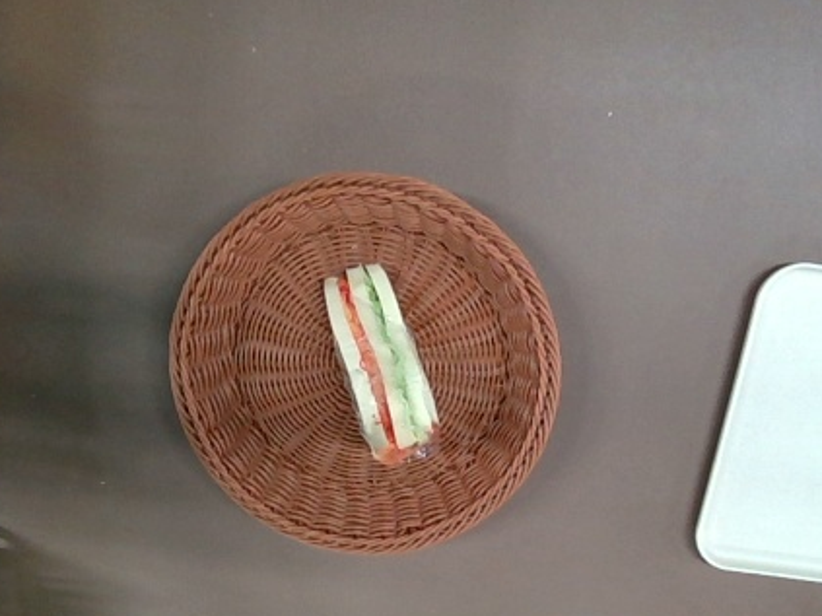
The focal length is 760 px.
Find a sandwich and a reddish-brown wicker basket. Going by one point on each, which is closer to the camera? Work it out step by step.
Sandwich: at (391, 393), depth ≈ 51.2 cm
Reddish-brown wicker basket: at (267, 412), depth ≈ 61.9 cm
Comparison: 51.2 < 61.9
Answer: sandwich
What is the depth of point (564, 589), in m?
0.673
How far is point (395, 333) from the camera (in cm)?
53.3
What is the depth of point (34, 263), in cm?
60.3
